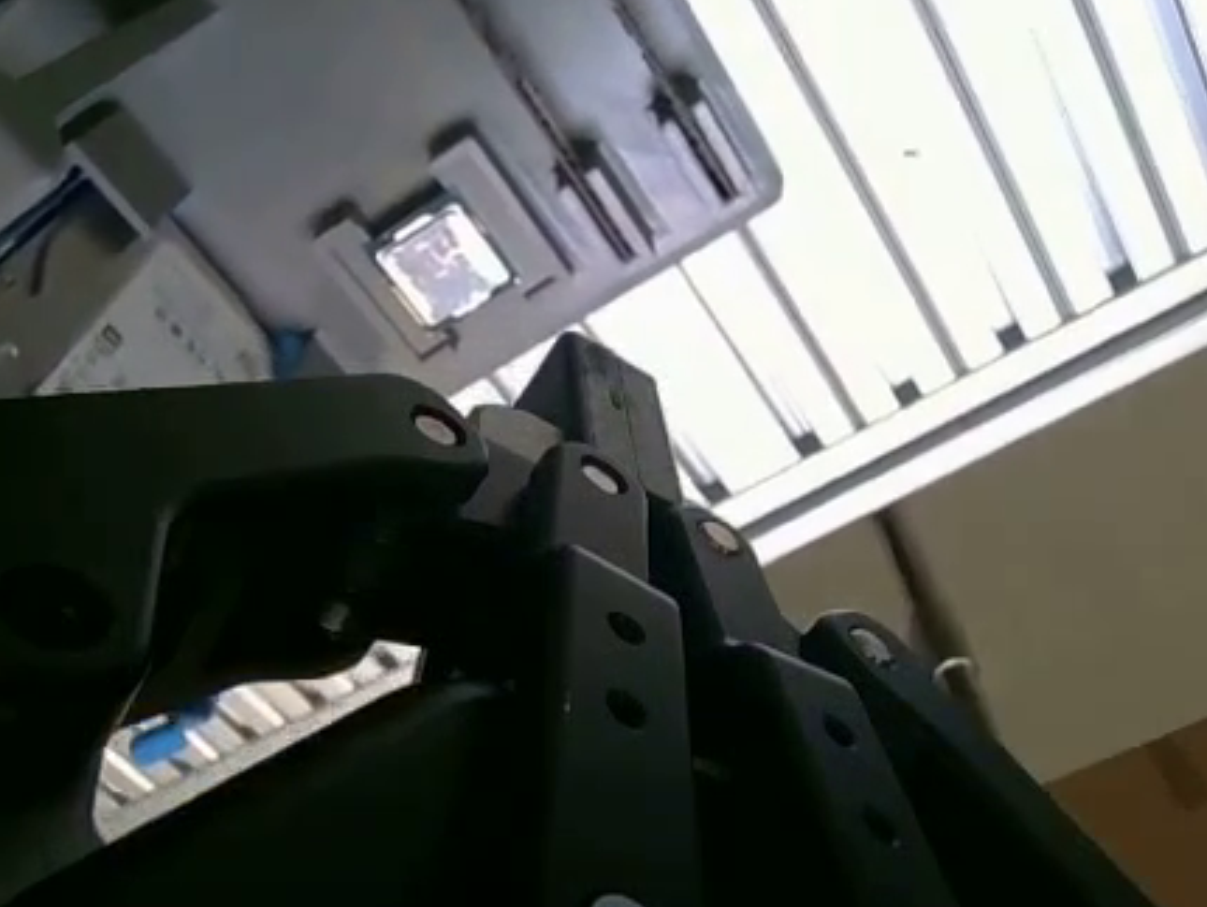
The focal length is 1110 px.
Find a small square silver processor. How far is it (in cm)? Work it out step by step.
Location: (439, 262)
Endpoints: (410, 222), (475, 310)
Span in the image = sqrt((475 - 410)^2 + (310 - 222)^2) = 109 px
True span: about 3.5 cm
Distance = focal length * true span / span in the image = 1110 * 3.5 / 109 = 35.6 cm
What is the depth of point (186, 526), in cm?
8.7
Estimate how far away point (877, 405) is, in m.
0.402
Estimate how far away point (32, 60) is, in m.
0.334
